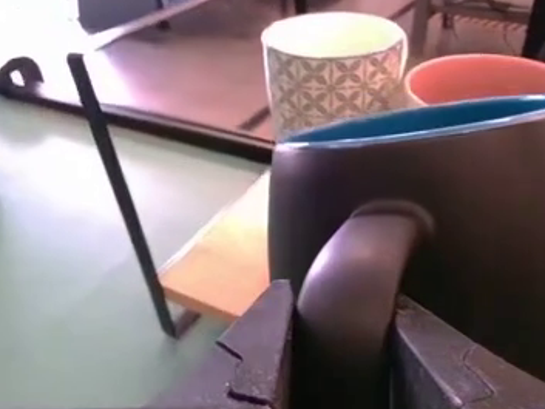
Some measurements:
### depth of point (x=338, y=277)
Use a full sentence.
Seen from the camera, point (x=338, y=277) lies at a depth of 90 millimeters.

### What's the z-distance of the dark mug near (x=465, y=241) from the camera? Use a full sentence.
Along the camera's viewing axis, the dark mug near (x=465, y=241) is 103 millimeters out.

### distance camera point (x=128, y=13)
Use a full sentence.
In this image, the depth of point (x=128, y=13) is roughly 3355 millimeters.

### In terms of distance from the camera, by what margin does point (x=44, y=135) exceed point (x=317, y=101)? Use a full sentence.
From the camera, point (x=44, y=135) is more distant than point (x=317, y=101) by 286 millimeters.

### Please estimate how far the dark mug near (x=465, y=241) lies from point (x=317, y=101). Use a full sentence.
Point (x=317, y=101) lies at a distance from the dark mug near (x=465, y=241) of about 196 millimeters.

